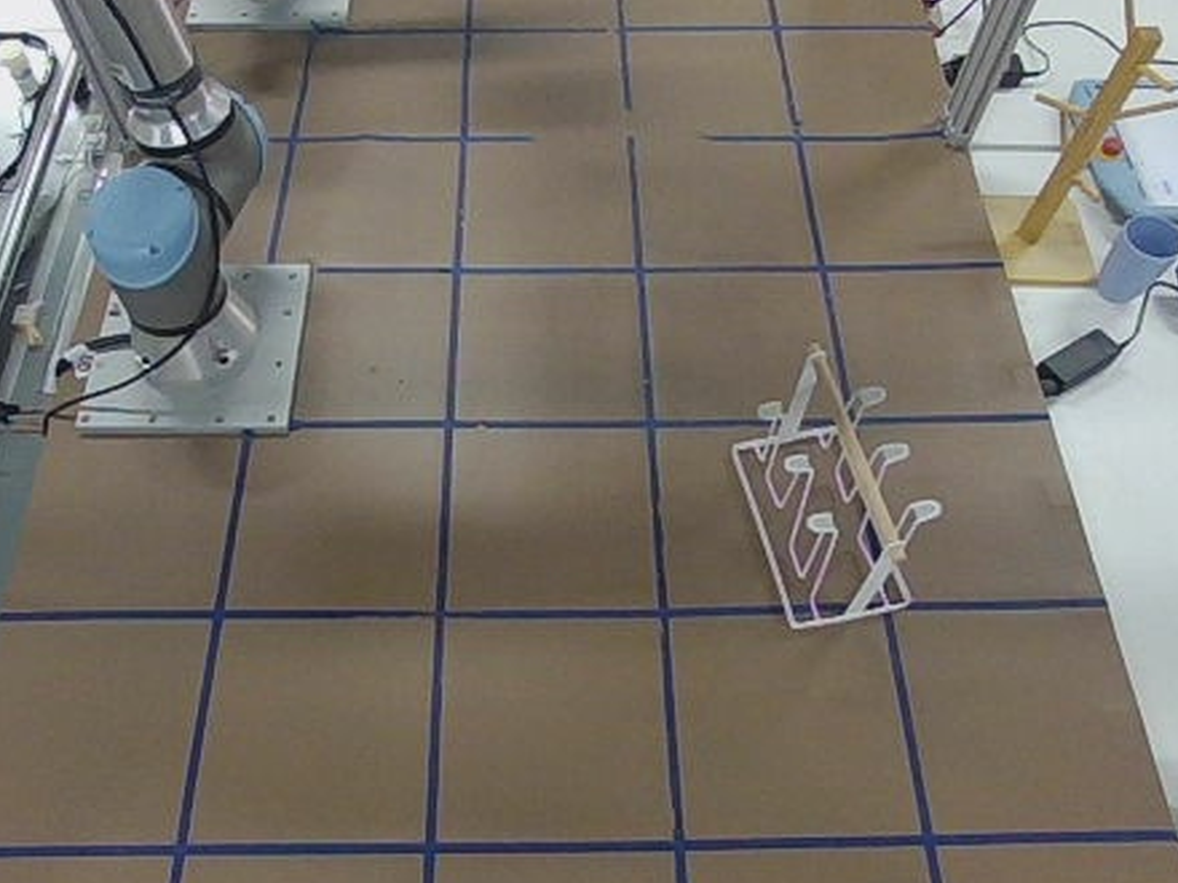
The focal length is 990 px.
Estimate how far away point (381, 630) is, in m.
1.055
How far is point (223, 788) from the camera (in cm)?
97.6
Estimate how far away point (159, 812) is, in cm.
96.1
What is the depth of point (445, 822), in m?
0.957
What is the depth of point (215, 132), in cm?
106.9
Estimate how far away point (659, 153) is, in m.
1.403
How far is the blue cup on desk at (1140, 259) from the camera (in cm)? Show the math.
Actual span ≈ 12.2 cm
Opposite edges: (1118, 300), (1163, 218)
Apparent span = √((1163 - 1118)² + (300 - 218)²) = 94 px
Distance from the camera = focal length · actual span / apparent span = 990 · 12.2 / 94 = 128.5 cm
